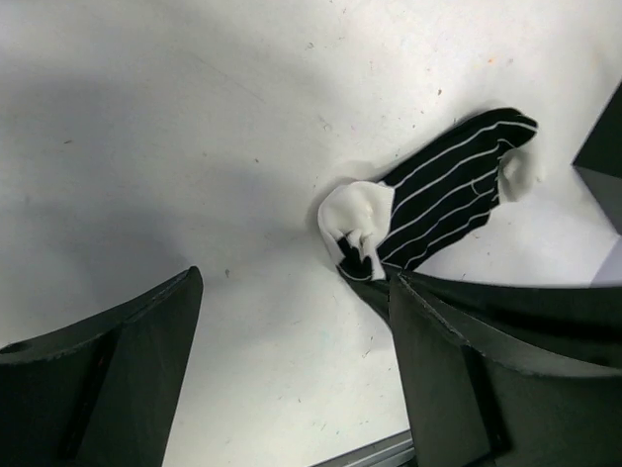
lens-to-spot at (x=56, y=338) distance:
8.1 cm
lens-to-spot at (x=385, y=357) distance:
30.1 cm
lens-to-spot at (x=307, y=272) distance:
20.3 cm
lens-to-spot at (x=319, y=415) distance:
27.8 cm
